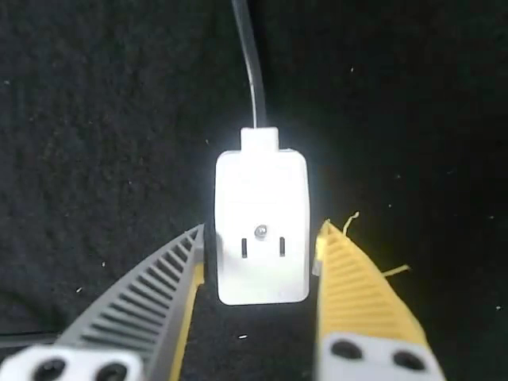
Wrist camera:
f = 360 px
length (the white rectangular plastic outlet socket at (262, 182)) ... 2.2 inches
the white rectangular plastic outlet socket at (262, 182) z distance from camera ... 4.5 inches
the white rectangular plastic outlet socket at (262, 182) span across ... 1.2 inches
